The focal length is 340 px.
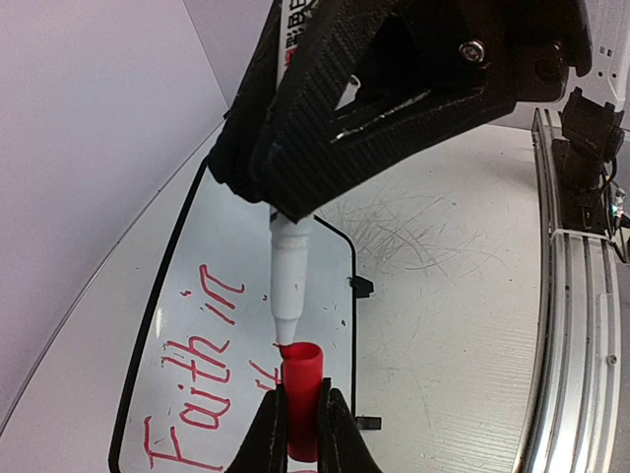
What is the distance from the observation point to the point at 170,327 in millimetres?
202

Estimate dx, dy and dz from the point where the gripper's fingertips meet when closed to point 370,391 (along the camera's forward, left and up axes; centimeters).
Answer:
(22.4, -6.6, -11.6)

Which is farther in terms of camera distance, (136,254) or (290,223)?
(136,254)

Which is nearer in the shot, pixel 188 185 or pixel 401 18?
pixel 401 18

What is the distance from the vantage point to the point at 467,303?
0.350 metres

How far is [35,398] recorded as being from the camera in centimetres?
39.8

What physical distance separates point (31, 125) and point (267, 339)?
0.538 metres

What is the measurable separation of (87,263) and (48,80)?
358 mm

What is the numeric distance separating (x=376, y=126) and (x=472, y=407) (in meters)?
0.326

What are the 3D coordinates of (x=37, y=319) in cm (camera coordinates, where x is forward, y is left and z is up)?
(47.6, 50.7, -16.8)

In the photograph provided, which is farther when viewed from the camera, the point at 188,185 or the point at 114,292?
the point at 188,185

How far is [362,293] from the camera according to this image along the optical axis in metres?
0.378

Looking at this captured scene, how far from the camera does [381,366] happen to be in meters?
0.332

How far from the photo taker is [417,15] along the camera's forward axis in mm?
65

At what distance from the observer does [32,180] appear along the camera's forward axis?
0.444 metres

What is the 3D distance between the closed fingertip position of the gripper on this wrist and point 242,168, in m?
0.072

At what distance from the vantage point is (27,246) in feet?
1.477

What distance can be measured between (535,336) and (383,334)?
17.5cm

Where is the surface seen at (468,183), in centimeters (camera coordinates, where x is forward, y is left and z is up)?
(46.4, -24.4, 7.0)

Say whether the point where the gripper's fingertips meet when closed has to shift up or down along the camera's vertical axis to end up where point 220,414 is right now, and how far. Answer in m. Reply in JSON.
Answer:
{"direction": "down", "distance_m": 0.071}

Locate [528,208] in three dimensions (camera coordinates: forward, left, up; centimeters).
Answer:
(40.5, -31.5, 3.1)

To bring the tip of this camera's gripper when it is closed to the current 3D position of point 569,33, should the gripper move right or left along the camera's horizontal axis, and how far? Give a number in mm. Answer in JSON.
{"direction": "right", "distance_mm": 68}

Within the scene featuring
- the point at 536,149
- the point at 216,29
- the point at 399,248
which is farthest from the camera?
the point at 216,29

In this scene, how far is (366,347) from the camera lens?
1.150 ft

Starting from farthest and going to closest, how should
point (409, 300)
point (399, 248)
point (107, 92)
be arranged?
point (107, 92) → point (399, 248) → point (409, 300)

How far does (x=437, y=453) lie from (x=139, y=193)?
69.6 centimetres

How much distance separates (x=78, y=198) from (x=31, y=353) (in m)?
0.318
